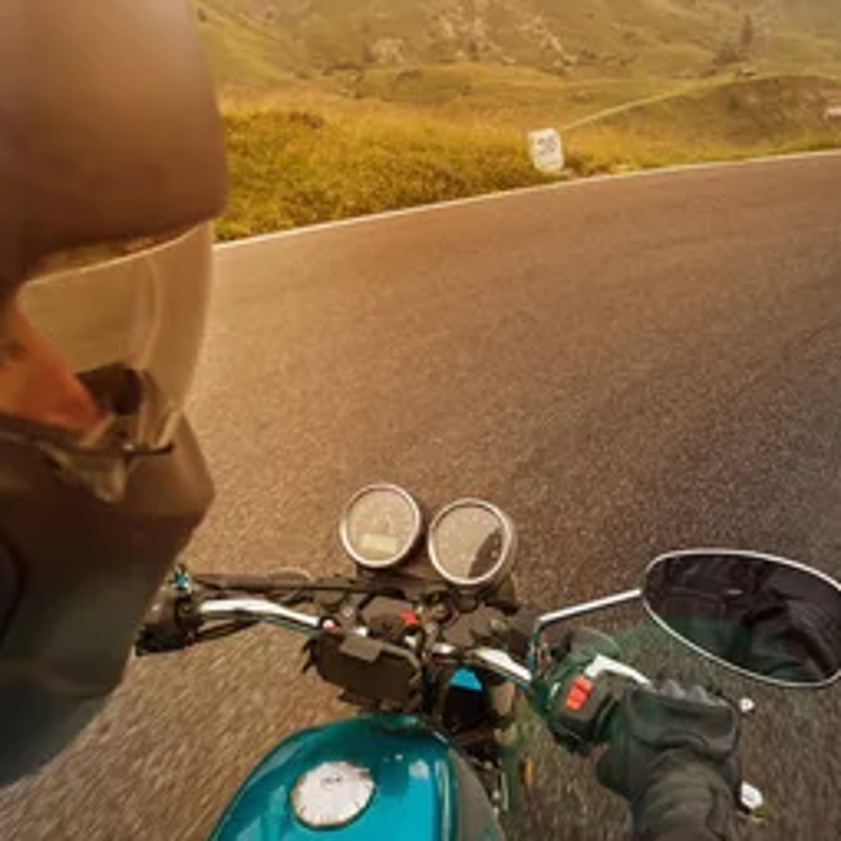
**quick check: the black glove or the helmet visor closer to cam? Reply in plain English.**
Closer: the helmet visor

